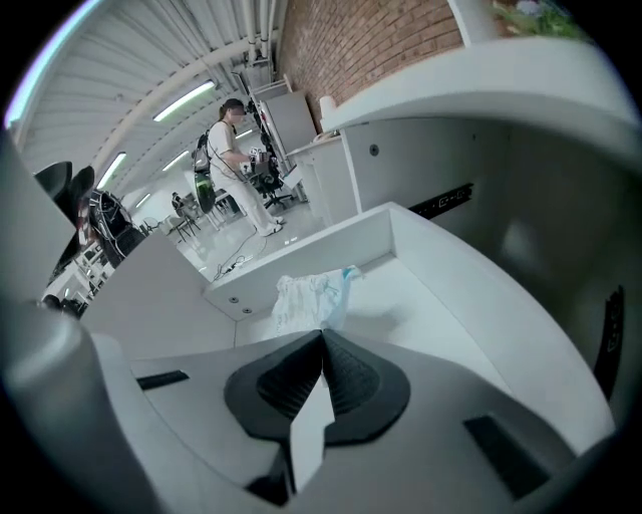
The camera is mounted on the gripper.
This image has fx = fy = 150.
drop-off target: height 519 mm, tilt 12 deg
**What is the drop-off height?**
519 mm

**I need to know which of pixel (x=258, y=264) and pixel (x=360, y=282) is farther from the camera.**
pixel (x=360, y=282)

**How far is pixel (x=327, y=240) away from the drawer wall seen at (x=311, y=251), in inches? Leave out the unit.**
1.0

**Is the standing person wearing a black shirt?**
No, the shirt is white.

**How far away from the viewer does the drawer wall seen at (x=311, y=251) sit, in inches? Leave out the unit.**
7.6

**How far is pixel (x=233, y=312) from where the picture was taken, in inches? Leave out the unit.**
8.4

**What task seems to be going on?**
The gripper seems to be picking up or placing a pale cloth-like item in an open white drawer.

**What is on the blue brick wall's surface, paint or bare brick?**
The wall isn't blue; it looks like bare reddish-brown brick.

